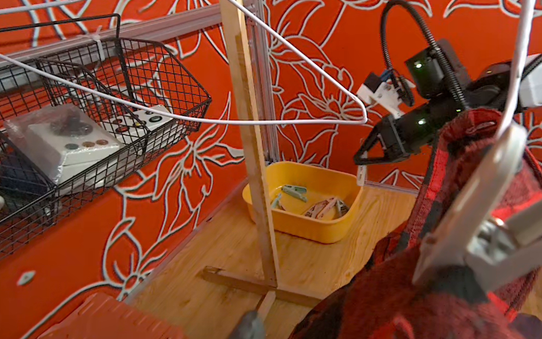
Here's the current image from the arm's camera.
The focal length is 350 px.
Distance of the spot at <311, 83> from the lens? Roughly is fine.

891 millimetres

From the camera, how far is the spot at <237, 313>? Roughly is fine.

625 millimetres

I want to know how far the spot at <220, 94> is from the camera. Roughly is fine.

839 millimetres

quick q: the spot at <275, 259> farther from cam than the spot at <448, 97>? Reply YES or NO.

YES

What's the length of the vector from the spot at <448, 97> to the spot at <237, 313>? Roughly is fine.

471 millimetres

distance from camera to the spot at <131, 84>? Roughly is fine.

633 millimetres

